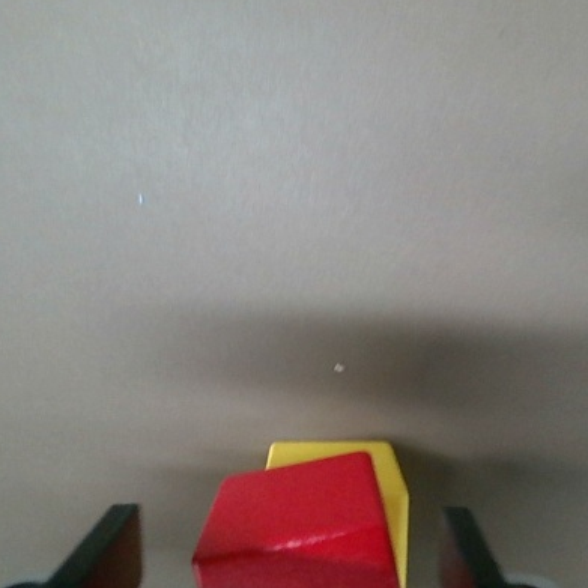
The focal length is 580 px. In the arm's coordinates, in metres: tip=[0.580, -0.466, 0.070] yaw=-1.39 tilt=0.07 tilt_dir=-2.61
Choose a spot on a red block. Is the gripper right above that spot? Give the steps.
Red block: pixel (295, 569)
Where the gripper would land: (291, 526)
Gap right in the image ≈ 0.001 m
Gap up in the image ≈ -0.005 m
Image right, in the arm's axes = (cos(yaw), sin(yaw)) = (cos(-1.39), sin(-1.39)) = (0.180, -0.984)
Image up, in the arm's axes = (-sin(yaw), cos(yaw)) = (0.984, 0.180)
Move = gap right * image right + gap up * image up = 0.001 * (0.180, -0.984) + (-0.005) * (0.984, 0.180) = (-0.005, -0.002) m
Target = tip + move = (0.580, -0.466) + (-0.005, -0.002) = (0.575, -0.468) m
Distance to move = sqrt((-0.005)^2 + (-0.002)^2) = 0.005 m
Lined up (within 0.02 m)? 0.005 < 0.02, so yes
